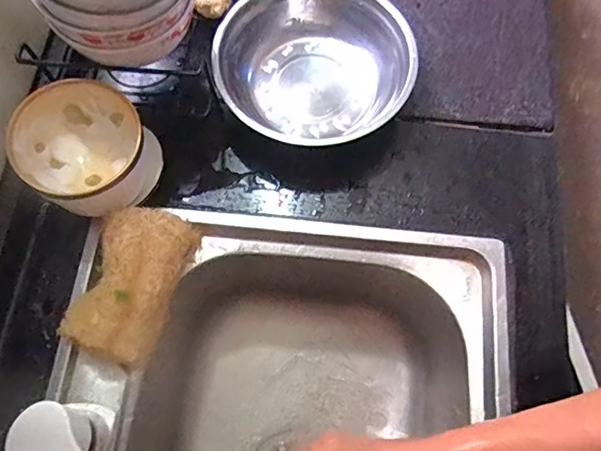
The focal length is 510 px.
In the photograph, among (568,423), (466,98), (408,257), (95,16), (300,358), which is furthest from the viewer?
(300,358)

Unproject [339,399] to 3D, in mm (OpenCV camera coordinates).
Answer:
(48, 218, 634)

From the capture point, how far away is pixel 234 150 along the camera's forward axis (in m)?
0.55

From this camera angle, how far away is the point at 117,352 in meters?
0.43

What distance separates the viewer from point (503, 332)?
47.9 cm

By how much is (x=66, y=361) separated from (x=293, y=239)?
0.24 metres

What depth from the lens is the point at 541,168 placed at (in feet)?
1.80

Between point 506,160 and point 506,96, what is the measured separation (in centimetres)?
7.7

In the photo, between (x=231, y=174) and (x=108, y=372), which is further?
(x=231, y=174)

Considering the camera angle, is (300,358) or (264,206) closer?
(264,206)

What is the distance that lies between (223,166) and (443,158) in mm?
235

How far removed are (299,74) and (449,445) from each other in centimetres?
41.1

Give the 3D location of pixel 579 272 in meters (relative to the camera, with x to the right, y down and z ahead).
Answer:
(0.668, 0.113, 1.225)

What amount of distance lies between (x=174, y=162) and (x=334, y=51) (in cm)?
22.2

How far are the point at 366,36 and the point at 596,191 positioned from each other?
3.247ft

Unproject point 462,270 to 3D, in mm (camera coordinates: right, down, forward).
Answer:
(163, 45, 511)

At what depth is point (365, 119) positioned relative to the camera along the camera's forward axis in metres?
0.55

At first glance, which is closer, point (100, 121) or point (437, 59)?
point (100, 121)

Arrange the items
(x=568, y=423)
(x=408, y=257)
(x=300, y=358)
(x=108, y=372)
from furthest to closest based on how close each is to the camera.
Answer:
(x=300, y=358) → (x=408, y=257) → (x=108, y=372) → (x=568, y=423)

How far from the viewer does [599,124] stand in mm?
1305

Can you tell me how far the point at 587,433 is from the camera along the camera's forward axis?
321mm

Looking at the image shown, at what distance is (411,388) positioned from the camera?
0.63 meters

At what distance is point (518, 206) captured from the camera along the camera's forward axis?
532 millimetres
